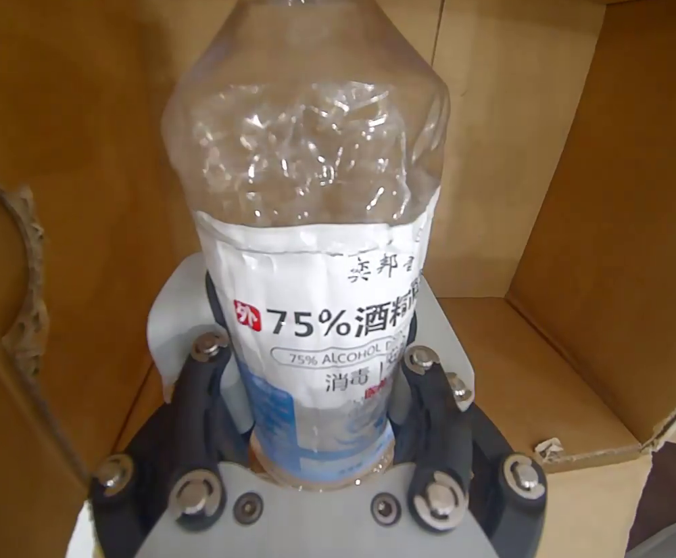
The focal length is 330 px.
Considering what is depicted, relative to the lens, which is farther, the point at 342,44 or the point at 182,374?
the point at 182,374

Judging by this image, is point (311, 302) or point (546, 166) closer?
point (311, 302)

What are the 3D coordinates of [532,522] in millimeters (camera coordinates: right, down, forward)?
(39, 49, 62)

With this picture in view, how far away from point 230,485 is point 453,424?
1.99 inches

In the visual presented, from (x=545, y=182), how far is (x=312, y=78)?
0.229 metres

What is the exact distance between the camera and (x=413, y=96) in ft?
0.220

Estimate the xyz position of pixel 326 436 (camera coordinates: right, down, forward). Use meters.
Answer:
(-0.004, 0.048, 0.097)

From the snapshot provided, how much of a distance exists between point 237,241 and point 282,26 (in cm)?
4.5

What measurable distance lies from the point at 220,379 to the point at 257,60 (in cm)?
7.9

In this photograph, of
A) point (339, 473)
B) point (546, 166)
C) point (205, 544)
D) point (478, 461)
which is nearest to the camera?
point (205, 544)

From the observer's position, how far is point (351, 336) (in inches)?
3.24

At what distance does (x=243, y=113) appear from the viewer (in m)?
0.063

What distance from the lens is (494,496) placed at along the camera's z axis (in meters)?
0.069

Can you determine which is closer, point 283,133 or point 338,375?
point 283,133

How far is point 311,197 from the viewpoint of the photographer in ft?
0.225

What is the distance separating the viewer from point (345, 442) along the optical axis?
0.100 metres

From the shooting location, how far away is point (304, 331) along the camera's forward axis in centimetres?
8.0

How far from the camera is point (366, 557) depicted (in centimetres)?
5.1

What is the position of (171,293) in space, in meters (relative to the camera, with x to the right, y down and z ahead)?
(-0.056, 0.005, 0.105)

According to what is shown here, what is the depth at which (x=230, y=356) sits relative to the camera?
0.096 m

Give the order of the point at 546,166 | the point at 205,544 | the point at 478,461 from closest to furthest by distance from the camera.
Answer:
the point at 205,544 < the point at 478,461 < the point at 546,166

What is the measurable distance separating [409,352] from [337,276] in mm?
38

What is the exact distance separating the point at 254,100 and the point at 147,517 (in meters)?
0.091
